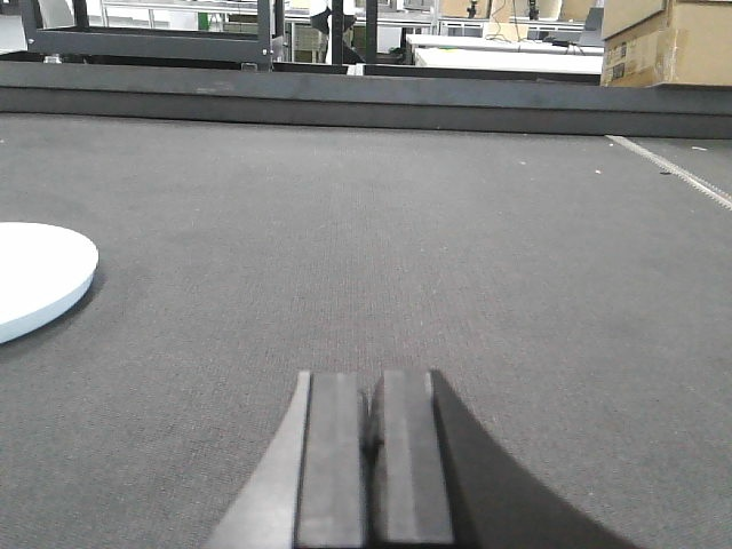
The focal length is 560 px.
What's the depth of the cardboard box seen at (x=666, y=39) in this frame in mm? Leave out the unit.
891
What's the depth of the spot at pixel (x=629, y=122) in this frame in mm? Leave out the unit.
955
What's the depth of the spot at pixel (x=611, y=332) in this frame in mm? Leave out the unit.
406
